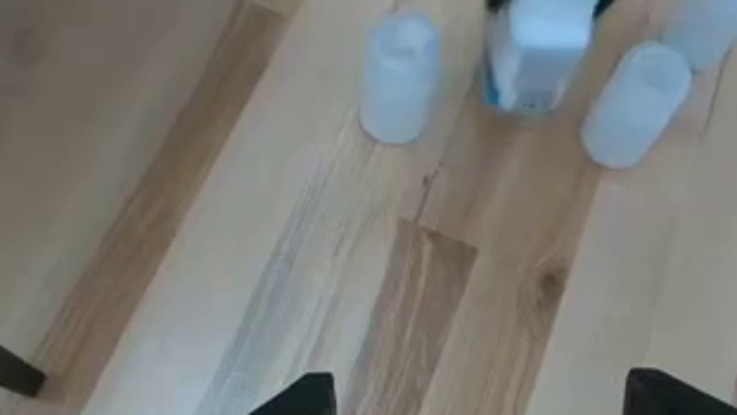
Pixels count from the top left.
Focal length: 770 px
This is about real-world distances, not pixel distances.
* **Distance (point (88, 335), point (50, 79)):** 13.2 centimeters
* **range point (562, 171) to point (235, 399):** 19.0 centimeters
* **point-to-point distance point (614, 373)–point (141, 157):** 24.1 centimeters
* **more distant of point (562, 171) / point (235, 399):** point (562, 171)
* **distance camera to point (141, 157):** 37.1 centimeters
